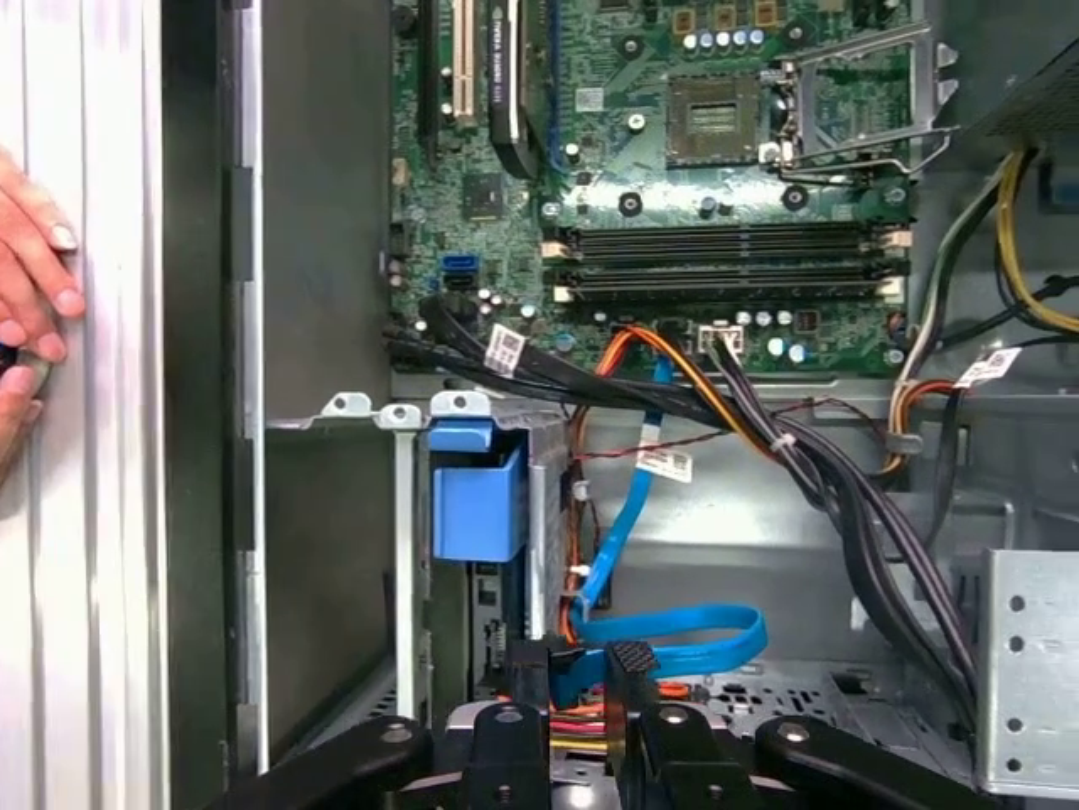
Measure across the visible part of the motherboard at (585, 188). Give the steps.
True span: about 24.6 cm
Opposite edges: (391, 188), (912, 188)
Span in the image = 912 - 391 = 521 px
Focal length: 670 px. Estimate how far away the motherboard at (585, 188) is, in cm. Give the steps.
Depth = focal length * true span / span in the image = 670 * 24.6 / 521 = 31.6 cm
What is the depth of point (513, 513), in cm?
19.2
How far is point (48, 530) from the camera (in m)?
0.399
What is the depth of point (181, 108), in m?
0.183
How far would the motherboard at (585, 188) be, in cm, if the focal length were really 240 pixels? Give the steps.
Depth = focal length * true span / span in the image = 240 * 24.6 / 521 = 11.3 cm
